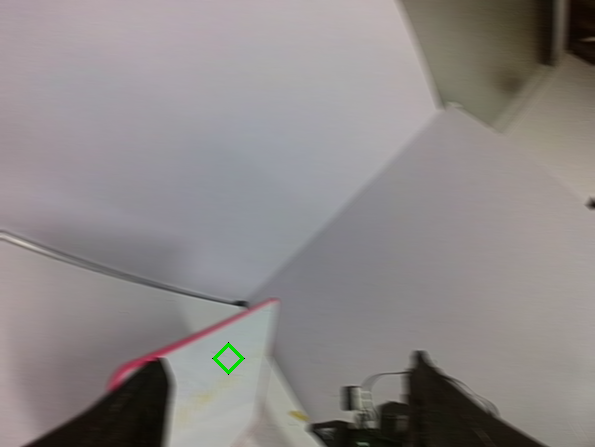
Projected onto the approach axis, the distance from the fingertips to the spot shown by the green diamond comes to 9 inches.
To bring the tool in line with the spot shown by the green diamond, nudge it left.
